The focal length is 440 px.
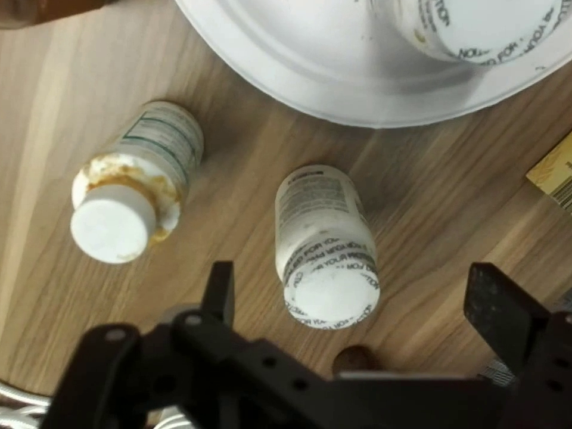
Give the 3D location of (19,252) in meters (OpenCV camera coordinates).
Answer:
(-0.167, 0.024, 0.267)

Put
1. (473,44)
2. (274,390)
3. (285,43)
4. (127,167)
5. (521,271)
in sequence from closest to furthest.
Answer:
(274,390) < (473,44) < (127,167) < (285,43) < (521,271)

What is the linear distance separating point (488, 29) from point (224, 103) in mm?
130

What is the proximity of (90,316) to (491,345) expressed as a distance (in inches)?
9.92

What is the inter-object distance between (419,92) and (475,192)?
0.080m

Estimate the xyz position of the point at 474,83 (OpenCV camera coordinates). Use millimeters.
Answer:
(84, -59, 200)

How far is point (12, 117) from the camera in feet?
0.735

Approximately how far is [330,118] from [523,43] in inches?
3.56

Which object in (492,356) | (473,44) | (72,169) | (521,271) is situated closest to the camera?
(473,44)

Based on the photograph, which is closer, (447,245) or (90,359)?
(90,359)

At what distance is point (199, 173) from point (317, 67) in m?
0.087

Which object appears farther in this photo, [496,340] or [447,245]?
[447,245]

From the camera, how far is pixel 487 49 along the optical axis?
13.1 cm

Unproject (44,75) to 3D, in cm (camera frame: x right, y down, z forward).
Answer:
(-12.0, -6.9, 21.4)

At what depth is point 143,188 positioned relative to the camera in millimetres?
158

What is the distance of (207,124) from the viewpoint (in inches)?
8.97

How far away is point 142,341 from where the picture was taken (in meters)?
0.109

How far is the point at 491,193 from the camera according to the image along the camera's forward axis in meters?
0.253

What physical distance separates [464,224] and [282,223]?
0.122 m

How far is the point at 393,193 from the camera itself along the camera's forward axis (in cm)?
25.1

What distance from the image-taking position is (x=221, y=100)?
8.74 inches

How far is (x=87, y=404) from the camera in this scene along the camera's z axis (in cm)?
8.4

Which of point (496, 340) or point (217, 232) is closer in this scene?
point (496, 340)
